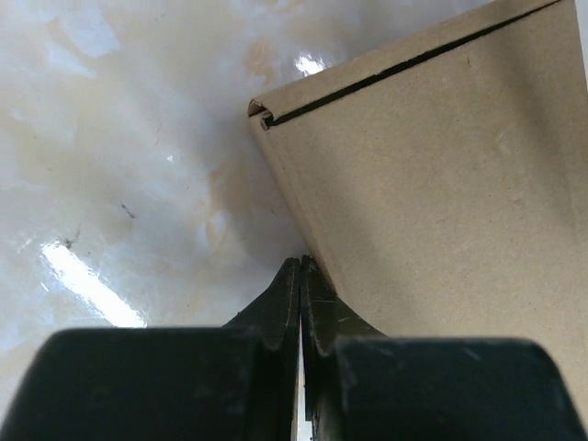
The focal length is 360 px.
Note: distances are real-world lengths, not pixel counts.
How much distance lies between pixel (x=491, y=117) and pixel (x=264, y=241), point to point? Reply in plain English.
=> Measured point to point, pixel (x=491, y=117) and pixel (x=264, y=241) are 9.1 cm apart.
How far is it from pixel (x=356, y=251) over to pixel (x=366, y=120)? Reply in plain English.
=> In the real scene, pixel (x=356, y=251) and pixel (x=366, y=120) are separated by 3.5 cm, point to point.
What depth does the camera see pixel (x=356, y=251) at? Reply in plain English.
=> The z-distance from the camera to pixel (x=356, y=251) is 10.1 cm.
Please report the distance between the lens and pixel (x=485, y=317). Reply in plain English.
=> In camera coordinates, pixel (x=485, y=317) has a depth of 11.7 cm.
